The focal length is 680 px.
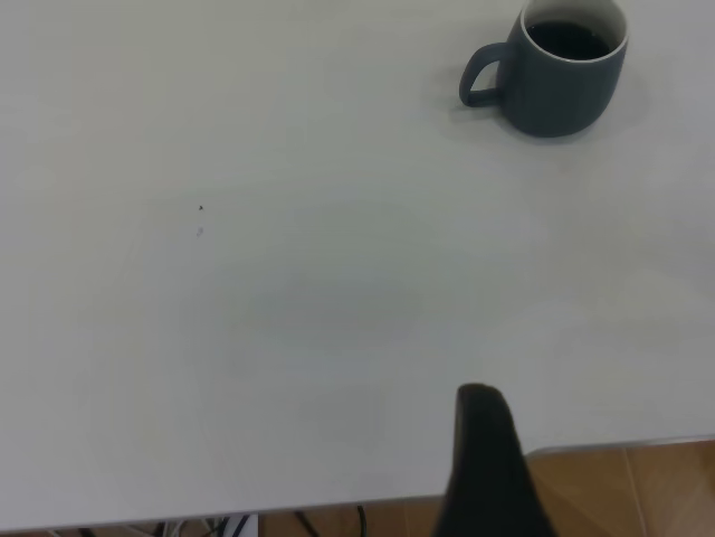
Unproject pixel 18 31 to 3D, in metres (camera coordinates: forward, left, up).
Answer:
(0.639, 0.321, 0.227)

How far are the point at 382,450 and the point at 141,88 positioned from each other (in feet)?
1.24

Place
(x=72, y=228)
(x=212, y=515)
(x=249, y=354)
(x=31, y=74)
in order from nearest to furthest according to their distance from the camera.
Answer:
1. (x=212, y=515)
2. (x=249, y=354)
3. (x=72, y=228)
4. (x=31, y=74)

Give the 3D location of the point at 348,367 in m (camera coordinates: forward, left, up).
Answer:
(0.492, 0.012, -0.065)

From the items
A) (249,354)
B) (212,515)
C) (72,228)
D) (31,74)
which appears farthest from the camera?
(31,74)

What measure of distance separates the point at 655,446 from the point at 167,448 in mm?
344

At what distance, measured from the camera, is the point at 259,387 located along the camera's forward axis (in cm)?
48.6

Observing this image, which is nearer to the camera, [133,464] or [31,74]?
[133,464]

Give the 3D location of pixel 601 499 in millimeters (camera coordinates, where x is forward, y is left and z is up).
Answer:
(1301, -445, -420)

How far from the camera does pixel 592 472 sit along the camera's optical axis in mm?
1321

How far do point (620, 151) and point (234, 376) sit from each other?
36.0 cm

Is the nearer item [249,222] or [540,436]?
[540,436]

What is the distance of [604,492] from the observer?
130.6 cm

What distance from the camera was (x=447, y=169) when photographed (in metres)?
0.56

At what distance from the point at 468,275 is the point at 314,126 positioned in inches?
7.40

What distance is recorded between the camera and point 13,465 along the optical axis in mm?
466

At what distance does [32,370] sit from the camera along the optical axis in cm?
49.5

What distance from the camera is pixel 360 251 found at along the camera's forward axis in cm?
53.2

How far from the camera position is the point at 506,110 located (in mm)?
573

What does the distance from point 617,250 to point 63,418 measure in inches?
16.66

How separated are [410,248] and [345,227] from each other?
0.06 m

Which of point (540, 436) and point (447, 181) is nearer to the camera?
point (540, 436)

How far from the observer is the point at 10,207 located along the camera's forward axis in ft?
1.82
